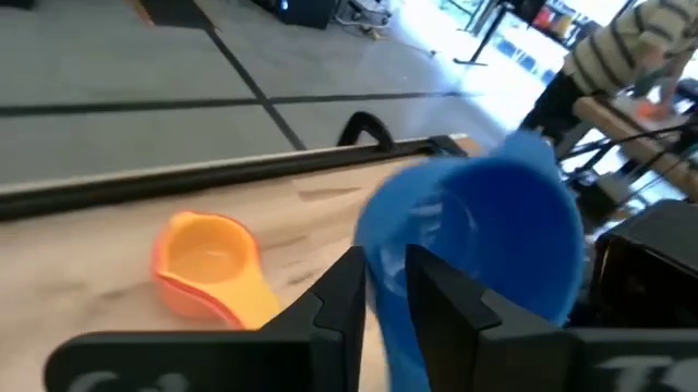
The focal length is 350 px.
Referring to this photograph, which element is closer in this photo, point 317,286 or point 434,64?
point 317,286

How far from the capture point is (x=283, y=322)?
0.06 m

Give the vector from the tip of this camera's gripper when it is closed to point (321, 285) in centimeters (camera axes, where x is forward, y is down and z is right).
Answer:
(-3.3, 0.0, -1.7)

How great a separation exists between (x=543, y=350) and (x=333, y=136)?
2022mm

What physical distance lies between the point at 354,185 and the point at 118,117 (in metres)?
1.42

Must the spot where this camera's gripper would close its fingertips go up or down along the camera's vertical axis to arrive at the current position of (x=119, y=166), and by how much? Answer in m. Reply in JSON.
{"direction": "up", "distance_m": 0.141}

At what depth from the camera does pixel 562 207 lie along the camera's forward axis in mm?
119

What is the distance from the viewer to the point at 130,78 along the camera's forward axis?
1.70 meters

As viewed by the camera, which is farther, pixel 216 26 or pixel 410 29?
pixel 410 29

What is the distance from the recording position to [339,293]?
0.237 ft

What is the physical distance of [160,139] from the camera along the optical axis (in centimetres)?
149.4

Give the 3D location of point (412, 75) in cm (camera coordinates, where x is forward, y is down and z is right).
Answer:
(324.6, -113.2, 55.7)

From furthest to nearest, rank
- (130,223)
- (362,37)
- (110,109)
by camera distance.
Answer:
(362,37) > (110,109) > (130,223)

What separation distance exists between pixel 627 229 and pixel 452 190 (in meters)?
0.08

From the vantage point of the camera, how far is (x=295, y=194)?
46.4 centimetres

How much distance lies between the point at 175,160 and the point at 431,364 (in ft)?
5.14

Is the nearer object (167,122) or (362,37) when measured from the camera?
(167,122)

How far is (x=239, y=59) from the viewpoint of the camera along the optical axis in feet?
7.36

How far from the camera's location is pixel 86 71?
1612mm

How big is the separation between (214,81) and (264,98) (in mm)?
285

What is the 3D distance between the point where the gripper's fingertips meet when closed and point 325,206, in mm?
364

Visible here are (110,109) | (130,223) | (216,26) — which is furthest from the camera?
(216,26)

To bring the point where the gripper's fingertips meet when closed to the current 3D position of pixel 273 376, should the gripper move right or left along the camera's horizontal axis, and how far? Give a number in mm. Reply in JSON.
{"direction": "left", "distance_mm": 18}

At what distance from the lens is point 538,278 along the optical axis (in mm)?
129

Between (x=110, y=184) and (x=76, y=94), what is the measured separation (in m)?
1.53

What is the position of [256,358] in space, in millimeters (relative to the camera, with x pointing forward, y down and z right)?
(36, 16, -10)

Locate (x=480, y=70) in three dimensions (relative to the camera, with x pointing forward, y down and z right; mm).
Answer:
(3749, -1369, 1366)
